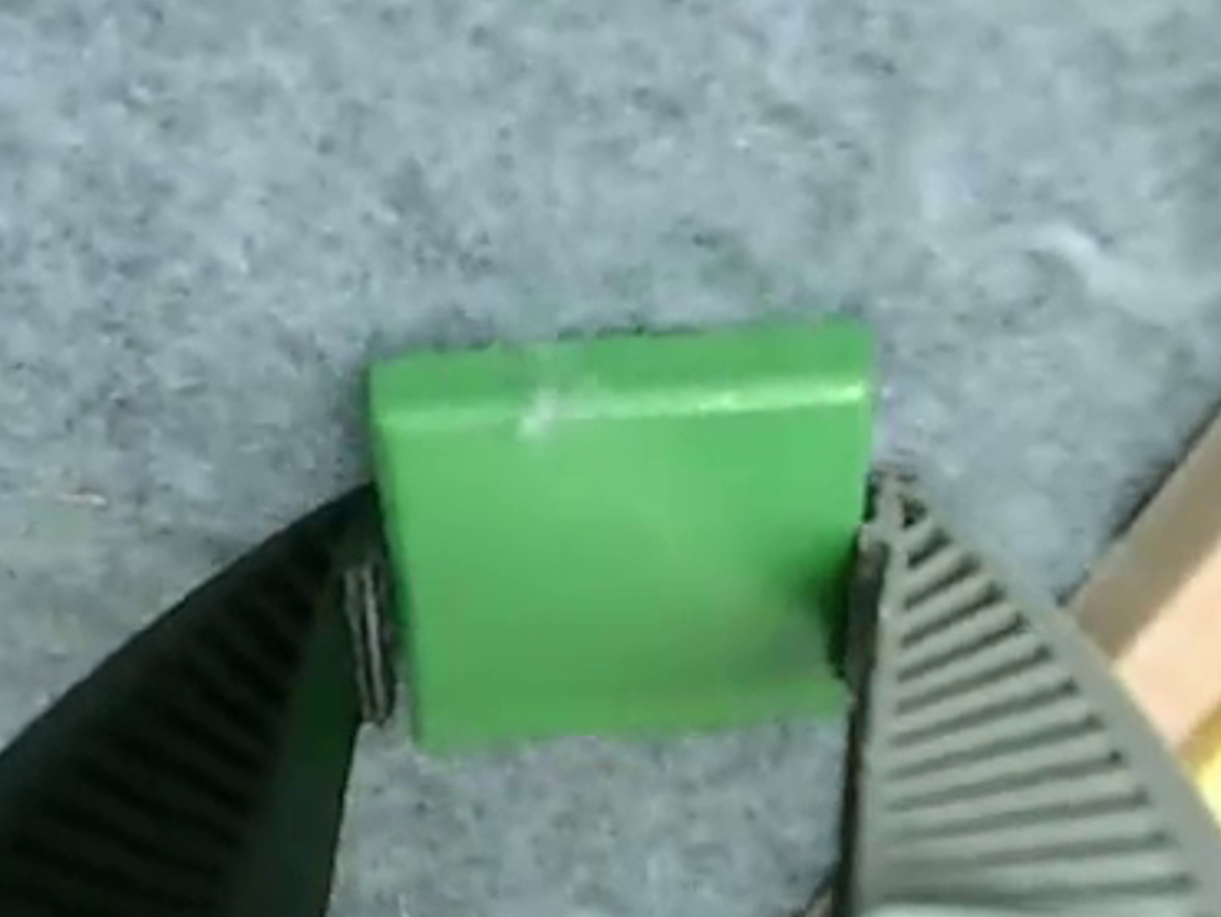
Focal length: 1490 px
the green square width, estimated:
35 millimetres
